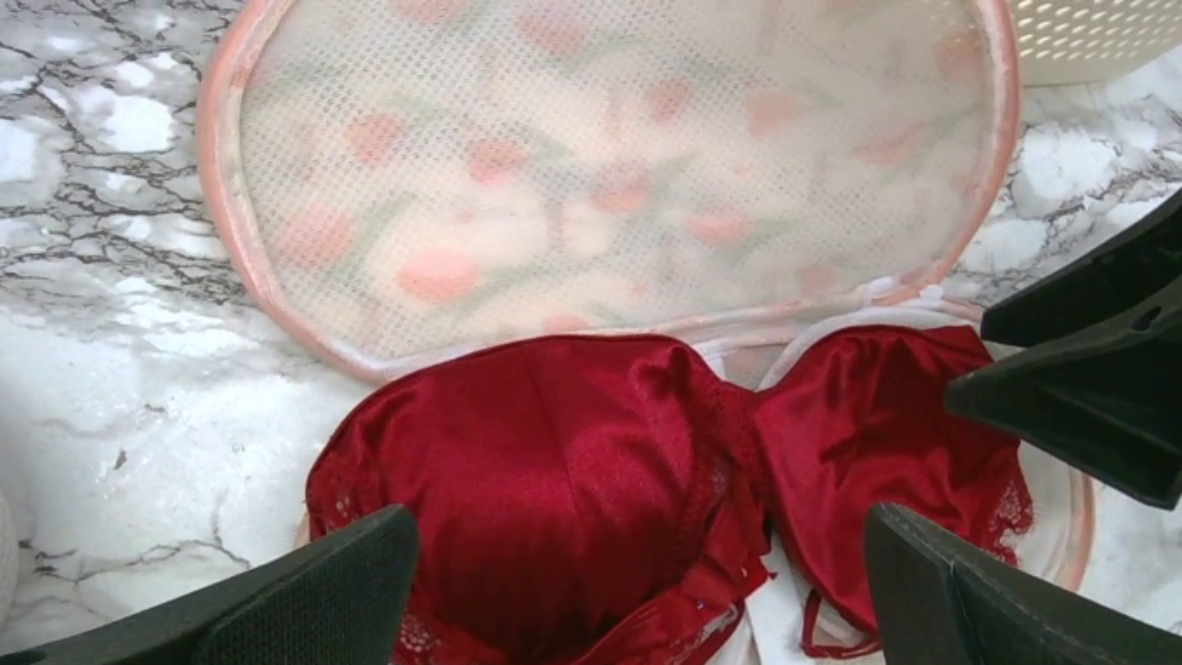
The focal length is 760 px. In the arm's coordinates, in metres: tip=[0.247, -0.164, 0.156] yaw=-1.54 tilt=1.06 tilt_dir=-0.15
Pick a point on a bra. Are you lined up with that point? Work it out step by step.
Bra: pixel (594, 473)
Where the gripper would land, going straight down: (553, 529)
Gap right in the picture: about 0.013 m
Gap up in the picture: about 0.018 m
Picture right, in the arm's axes = (cos(yaw), sin(yaw)) = (cos(-1.54), sin(-1.54)) = (0.031, -1.000)
Picture up, in the arm's axes = (-sin(yaw), cos(yaw)) = (1.000, 0.031)
Move = gap right * picture right + gap up * picture up = 0.013 * (0.031, -1.000) + 0.018 * (1.000, 0.031) = (0.018, -0.012) m
Goal = tip + move = (0.247, -0.164) + (0.018, -0.012) = (0.265, -0.176) m
Length of the move = sqrt(0.018^2 + (-0.012)^2) = 0.022 m
Lined up (within 0.02 m)? 0.022 >= 0.02, so no
